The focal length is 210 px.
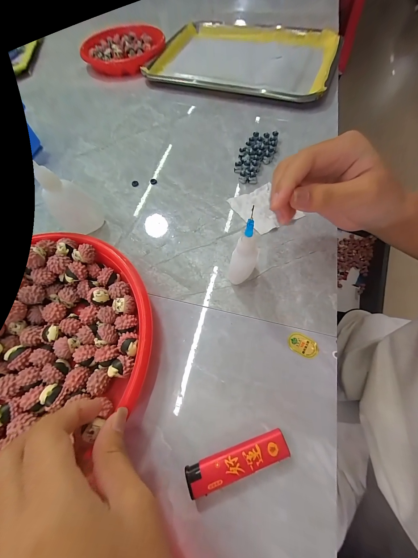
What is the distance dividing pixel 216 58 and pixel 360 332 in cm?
67.4

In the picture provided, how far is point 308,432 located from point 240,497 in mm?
69

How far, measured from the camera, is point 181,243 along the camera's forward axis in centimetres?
24.7

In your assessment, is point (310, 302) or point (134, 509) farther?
point (310, 302)

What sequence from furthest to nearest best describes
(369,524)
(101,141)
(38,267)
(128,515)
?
1. (101,141)
2. (369,524)
3. (38,267)
4. (128,515)

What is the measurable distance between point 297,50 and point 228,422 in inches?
25.95

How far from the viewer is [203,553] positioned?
0.459 ft

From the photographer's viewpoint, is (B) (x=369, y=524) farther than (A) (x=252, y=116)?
No

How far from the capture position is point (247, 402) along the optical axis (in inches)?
6.92

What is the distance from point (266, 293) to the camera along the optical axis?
0.215 m

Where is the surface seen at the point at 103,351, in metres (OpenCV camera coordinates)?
(-0.093, 0.064, 0.181)

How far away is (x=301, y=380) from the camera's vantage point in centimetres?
18.1

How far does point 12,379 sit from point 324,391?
27.0 cm

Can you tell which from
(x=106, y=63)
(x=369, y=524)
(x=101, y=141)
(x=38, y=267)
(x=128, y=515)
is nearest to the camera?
(x=128, y=515)

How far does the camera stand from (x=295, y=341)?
194 mm

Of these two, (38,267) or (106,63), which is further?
(106,63)

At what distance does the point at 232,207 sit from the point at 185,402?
8.73 inches

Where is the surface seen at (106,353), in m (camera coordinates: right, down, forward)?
(-0.090, 0.065, 0.181)

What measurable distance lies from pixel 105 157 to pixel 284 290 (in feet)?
1.079

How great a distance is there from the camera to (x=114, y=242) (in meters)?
0.254

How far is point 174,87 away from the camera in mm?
384

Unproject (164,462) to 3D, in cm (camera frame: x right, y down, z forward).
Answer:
(-3.5, 14.3, 16.1)

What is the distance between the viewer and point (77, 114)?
15.13 inches
